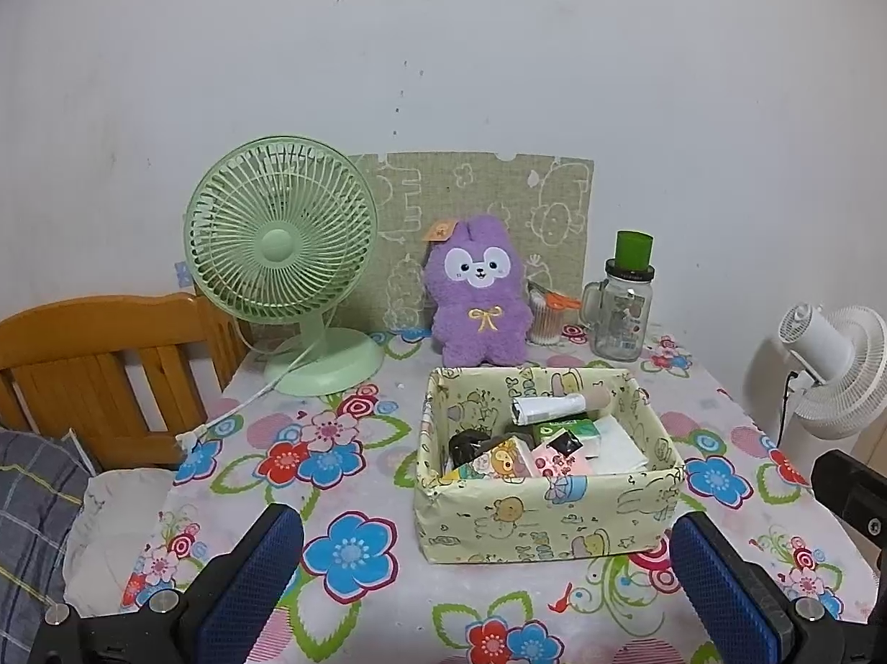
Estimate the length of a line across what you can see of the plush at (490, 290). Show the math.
Physical size: about 13.7 cm
Edge pixels: (430, 300), (526, 285)
Size in pixels = sqrt((526 - 430)^2 + (300 - 285)^2) = 97 px
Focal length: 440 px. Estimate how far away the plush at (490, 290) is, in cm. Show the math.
Distance = focal length * physical size / size in pixels = 440 * 13.7 / 97 = 62.1 cm
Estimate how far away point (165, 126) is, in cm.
47.1
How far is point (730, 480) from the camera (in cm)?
42.0
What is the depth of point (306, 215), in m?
0.40
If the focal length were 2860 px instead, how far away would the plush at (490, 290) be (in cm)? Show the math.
Distance = focal length * physical size / size in pixels = 2860 * 13.7 / 97 = 403.9 cm
